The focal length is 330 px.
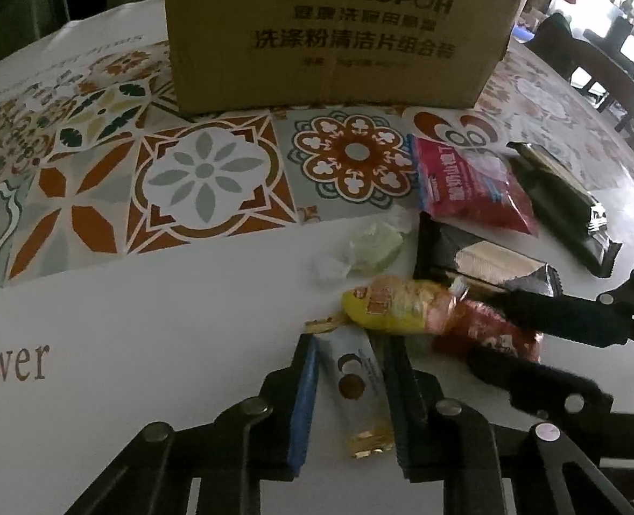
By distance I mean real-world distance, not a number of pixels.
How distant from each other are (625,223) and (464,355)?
0.234m

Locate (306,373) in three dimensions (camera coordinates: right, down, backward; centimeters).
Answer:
(-0.4, 3.5, -9.5)

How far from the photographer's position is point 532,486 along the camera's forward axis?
0.047 metres

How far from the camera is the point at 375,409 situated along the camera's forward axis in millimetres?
106

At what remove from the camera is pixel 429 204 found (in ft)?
0.500

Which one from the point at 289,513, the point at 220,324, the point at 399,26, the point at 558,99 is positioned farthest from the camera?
the point at 558,99

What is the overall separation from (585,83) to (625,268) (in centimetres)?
57.8

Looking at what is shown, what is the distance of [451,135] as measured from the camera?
213 millimetres

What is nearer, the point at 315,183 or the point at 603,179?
the point at 315,183

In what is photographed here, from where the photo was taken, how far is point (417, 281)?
5.12 inches

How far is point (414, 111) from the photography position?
0.224m

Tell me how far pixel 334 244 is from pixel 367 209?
0.029m

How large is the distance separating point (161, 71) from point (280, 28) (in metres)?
0.150

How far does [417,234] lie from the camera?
160 mm

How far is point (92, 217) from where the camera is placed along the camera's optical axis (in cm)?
15.2

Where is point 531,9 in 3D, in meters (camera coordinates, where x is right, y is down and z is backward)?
(1.591, -1.959, -1.611)

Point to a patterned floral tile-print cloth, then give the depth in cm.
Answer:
(204, 176), 17.1 cm

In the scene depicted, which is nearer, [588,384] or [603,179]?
[588,384]

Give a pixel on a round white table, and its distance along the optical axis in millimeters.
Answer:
(150, 305), 131 millimeters
